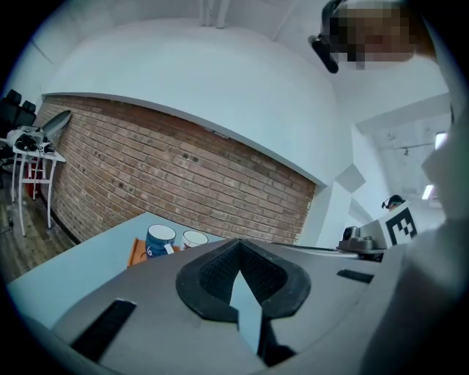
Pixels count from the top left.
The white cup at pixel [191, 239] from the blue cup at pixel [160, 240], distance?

approx. 91 millimetres

